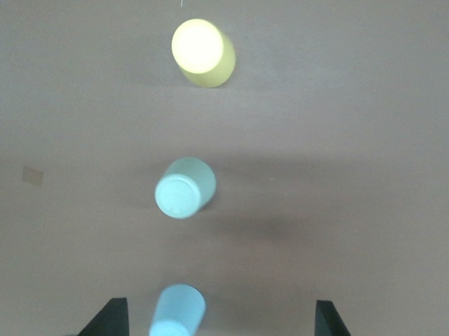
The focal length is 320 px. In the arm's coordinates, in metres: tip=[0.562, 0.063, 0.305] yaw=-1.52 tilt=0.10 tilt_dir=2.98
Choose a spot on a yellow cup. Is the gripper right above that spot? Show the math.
Yellow cup: pixel (201, 51)
Spot straight below the gripper: (241, 186)
Error right in the picture: about -0.037 m
Error up in the picture: about 0.169 m
Picture right, in the arm's axes = (cos(yaw), sin(yaw)) = (cos(-1.52), sin(-1.52)) = (0.051, -0.999)
Picture up, in the arm's axes = (-sin(yaw), cos(yaw)) = (0.999, 0.051)
Move = error right * picture right + error up * picture up = -0.037 * (0.051, -0.999) + 0.169 * (0.999, 0.051) = (0.167, 0.046) m
Target = tip + move = (0.562, 0.063) + (0.167, 0.046) = (0.729, 0.109) m
Distance to move = sqrt(0.167^2 + 0.046^2) = 0.173 m
Lined up (within 0.02 m)? 0.173 >= 0.02, so no
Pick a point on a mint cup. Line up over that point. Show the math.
Mint cup: pixel (185, 188)
Spot straight below the gripper: (241, 186)
Error right in the picture: about -0.064 m
Error up in the picture: about 0.015 m
Picture right, in the arm's axes = (cos(yaw), sin(yaw)) = (cos(-1.52), sin(-1.52)) = (0.051, -0.999)
Picture up, in the arm's axes = (-sin(yaw), cos(yaw)) = (0.999, 0.051)
Move = error right * picture right + error up * picture up = -0.064 * (0.051, -0.999) + 0.015 * (0.999, 0.051) = (0.012, 0.065) m
Target = tip + move = (0.562, 0.063) + (0.012, 0.065) = (0.574, 0.128) m
Distance to move = sqrt(0.012^2 + 0.065^2) = 0.066 m
Lined up to begin with (within 0.02 m)? 0.066 >= 0.02, so no
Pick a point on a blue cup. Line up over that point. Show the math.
Blue cup: pixel (177, 319)
Spot straight below the gripper: (241, 186)
Error right in the picture: about -0.090 m
Error up in the picture: about -0.174 m
Picture right, in the arm's axes = (cos(yaw), sin(yaw)) = (cos(-1.52), sin(-1.52)) = (0.051, -0.999)
Picture up, in the arm's axes = (-sin(yaw), cos(yaw)) = (0.999, 0.051)
Move = error right * picture right + error up * picture up = -0.090 * (0.051, -0.999) + (-0.174) * (0.999, 0.051) = (-0.178, 0.081) m
Target = tip + move = (0.562, 0.063) + (-0.178, 0.081) = (0.384, 0.144) m
Distance to move = sqrt((-0.178)^2 + 0.081^2) = 0.196 m
Lined up to begin with (within 0.02 m)? 0.196 >= 0.02, so no
